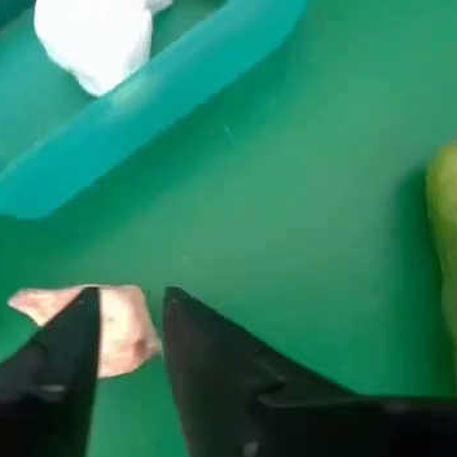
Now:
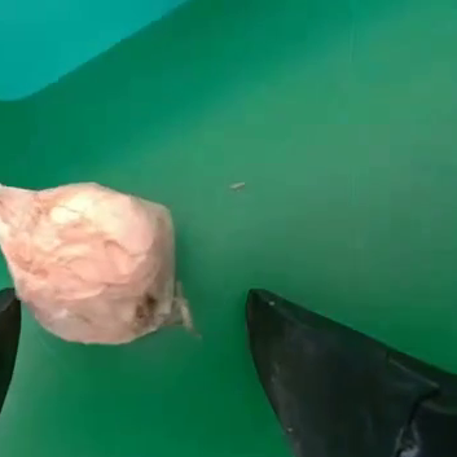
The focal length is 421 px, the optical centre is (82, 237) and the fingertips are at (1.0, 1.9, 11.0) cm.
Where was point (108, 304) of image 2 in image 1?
[117, 351]
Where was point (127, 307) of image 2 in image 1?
[128, 349]
